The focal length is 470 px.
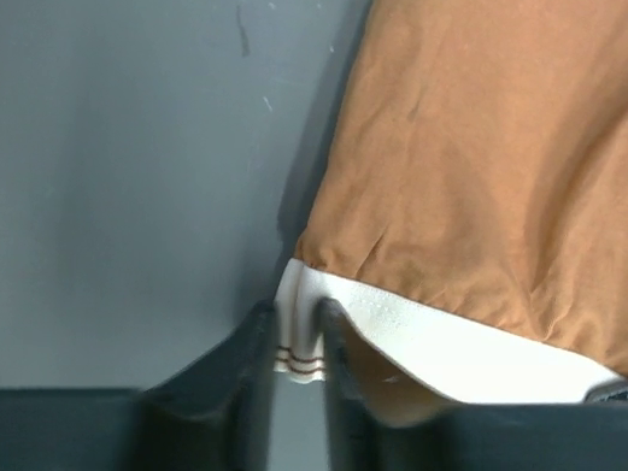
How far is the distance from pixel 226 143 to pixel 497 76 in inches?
3.53

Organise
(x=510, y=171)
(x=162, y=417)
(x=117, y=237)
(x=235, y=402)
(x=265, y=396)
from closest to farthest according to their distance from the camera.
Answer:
1. (x=162, y=417)
2. (x=235, y=402)
3. (x=265, y=396)
4. (x=117, y=237)
5. (x=510, y=171)

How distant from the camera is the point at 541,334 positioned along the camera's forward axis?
6.57 inches

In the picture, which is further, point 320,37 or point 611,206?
point 611,206

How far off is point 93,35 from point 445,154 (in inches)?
4.27

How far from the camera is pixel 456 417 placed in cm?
3.3

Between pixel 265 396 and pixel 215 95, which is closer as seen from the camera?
pixel 265 396

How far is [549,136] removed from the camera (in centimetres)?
16.1

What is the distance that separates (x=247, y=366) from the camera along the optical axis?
8.9 centimetres

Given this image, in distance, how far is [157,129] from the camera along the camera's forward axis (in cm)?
13.4

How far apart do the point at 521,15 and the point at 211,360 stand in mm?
145

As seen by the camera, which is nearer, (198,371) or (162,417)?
(162,417)

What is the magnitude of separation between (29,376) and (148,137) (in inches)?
3.00

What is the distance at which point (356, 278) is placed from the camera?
0.149 m

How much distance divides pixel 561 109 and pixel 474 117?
0.033 metres

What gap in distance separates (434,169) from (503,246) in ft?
0.114

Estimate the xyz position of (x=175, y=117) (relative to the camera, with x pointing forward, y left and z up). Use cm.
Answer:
(13.5, 4.0, 3.4)

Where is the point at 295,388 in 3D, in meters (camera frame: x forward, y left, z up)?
(0.156, 0.006, -0.051)

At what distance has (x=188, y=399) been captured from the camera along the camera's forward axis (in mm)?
72

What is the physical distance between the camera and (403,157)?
14.9 cm

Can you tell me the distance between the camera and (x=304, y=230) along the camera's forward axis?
145 mm

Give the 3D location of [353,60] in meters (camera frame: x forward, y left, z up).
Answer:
(0.151, -0.012, 0.055)

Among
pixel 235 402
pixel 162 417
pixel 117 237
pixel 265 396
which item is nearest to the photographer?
pixel 162 417
